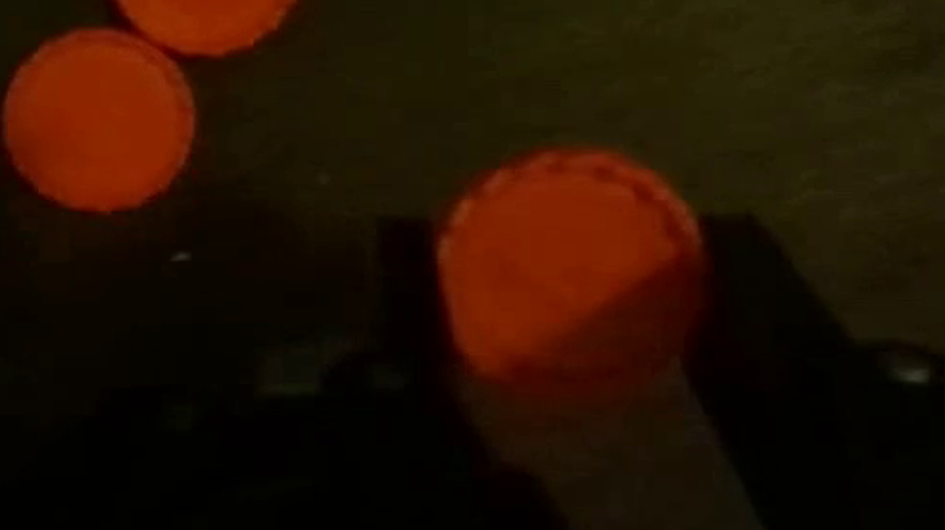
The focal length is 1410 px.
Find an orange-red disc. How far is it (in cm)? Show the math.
Pixel: (96, 116)
Endpoints: (2, 120), (193, 120)
Span in pixels = 193 - 2 = 191 px
Real span ~ 3.1 cm
Distance from the camera = focal length * real span / span in pixels = 1410 * 3.1 / 191 = 22.9 cm
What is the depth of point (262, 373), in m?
0.26
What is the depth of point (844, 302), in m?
0.27
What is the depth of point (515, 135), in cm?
24.9
